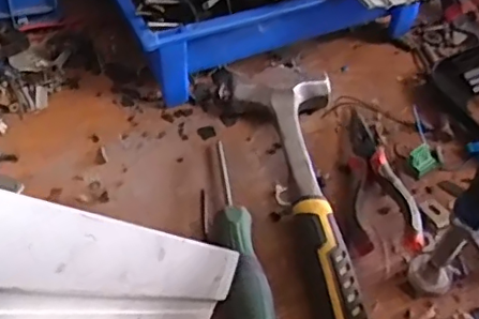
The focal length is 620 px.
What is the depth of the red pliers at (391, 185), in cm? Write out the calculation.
Edges: (349, 117), (423, 247)
Real size across the view ≈ 12.5 cm
Size in the image = √((423 − 349)² + (247 − 117)²) = 150 px
Distance = focal length × real size ÷ size in the image = 620 × 12.5 ÷ 150 = 51.7 cm
